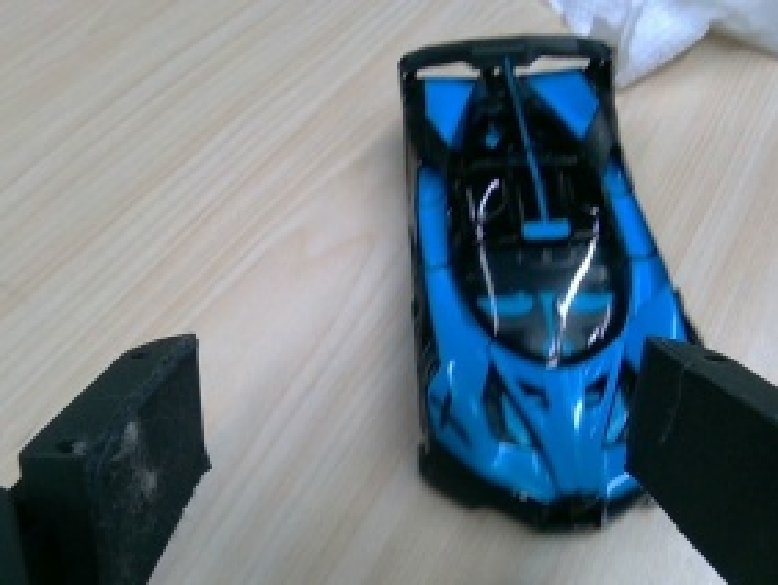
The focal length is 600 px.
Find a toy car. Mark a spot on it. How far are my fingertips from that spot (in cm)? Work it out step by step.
Where the fingertips would meet: pixel (415, 371), depth ≈ 11.4 cm
Toy car: pixel (544, 296), depth ≈ 14.9 cm
Ahead = object depth - fingertip depth = 14.9 - 11.4 = 3.5 cm
Right of the fingertips ≈ 3.5 cm
Down from the fingertips ≈ -1.6 cm
Straight-line distance = √(ahead² + right² + down²) = √(3.5² + 3.5² + (-1.6)²) = 5.2 cm
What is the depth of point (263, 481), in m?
0.154
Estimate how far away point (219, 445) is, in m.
0.161
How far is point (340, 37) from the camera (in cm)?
26.4
